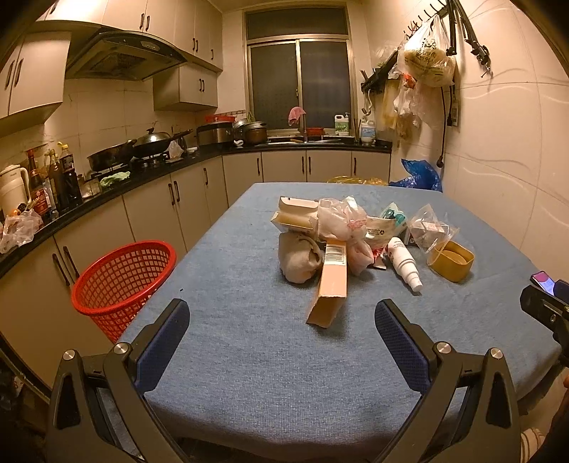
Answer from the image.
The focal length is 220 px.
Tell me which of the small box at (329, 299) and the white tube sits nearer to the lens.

The small box.

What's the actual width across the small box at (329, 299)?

0.025 metres.

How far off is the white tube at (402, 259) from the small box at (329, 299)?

0.140 metres.

